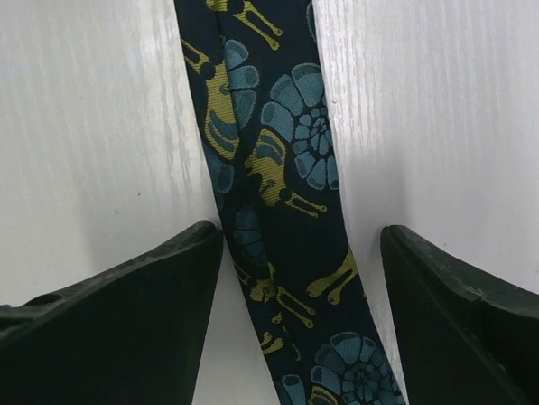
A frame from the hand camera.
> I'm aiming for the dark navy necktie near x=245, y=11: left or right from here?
Left
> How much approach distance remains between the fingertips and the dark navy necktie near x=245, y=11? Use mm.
Approx. 51 mm
